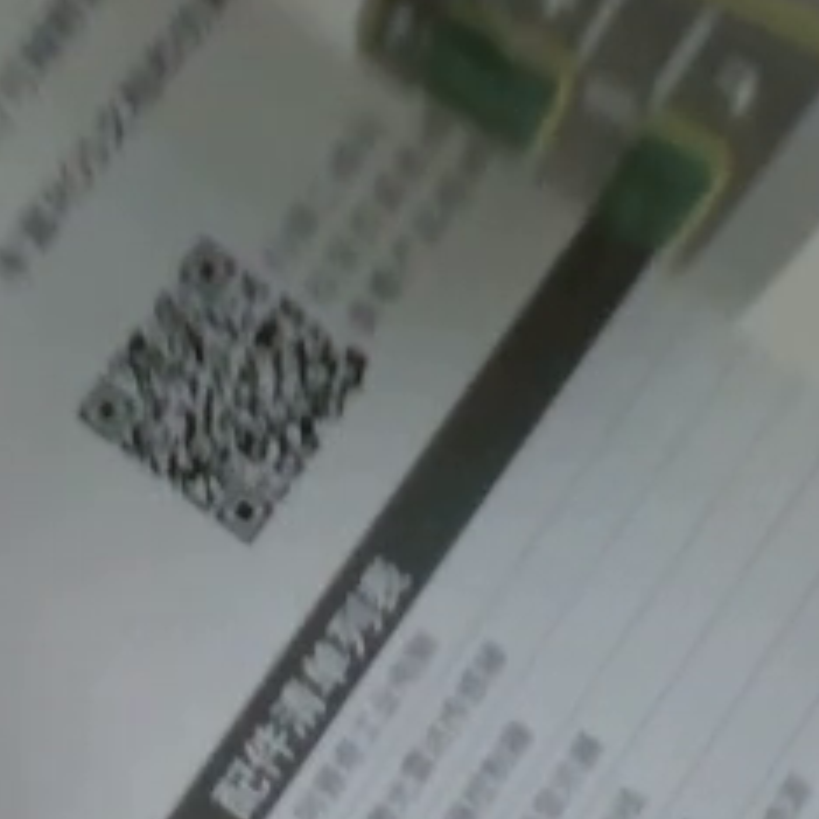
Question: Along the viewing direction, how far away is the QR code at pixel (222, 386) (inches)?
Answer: Approximately 8.8 in.

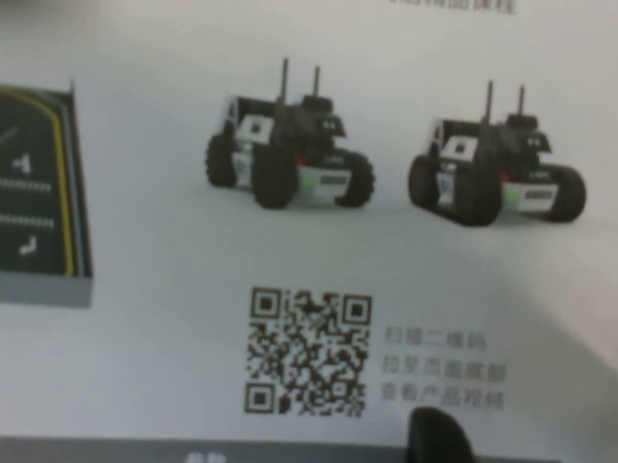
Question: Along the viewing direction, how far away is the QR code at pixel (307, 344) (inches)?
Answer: Approximately 4.7 in.

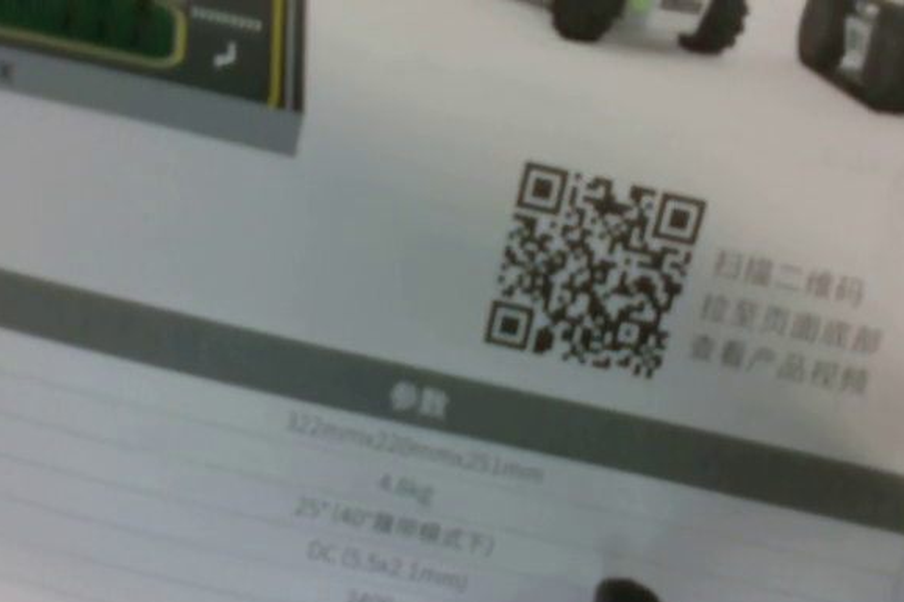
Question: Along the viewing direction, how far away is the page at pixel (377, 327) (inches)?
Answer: Approximately 4.9 in.

